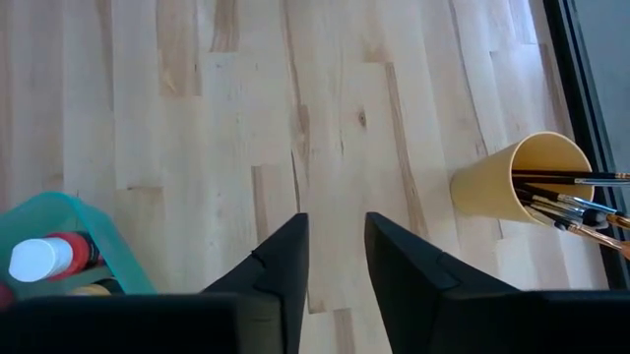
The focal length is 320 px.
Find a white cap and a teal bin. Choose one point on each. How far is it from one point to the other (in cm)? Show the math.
White cap: at (40, 255), depth ≈ 20.4 cm
Teal bin: at (55, 211), depth ≈ 27.2 cm
Offset across the image ≈ 5.0 cm
Depth offset = 27.2 - 20.4 = 6.8 cm
Distance = sqrt(offset across the image^2 + depth offset^2) = sqrt(5.0^2 + 6.8^2) = 8.4 cm
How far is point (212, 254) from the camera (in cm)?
31.4
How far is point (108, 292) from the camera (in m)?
0.236
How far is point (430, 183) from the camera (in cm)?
36.2
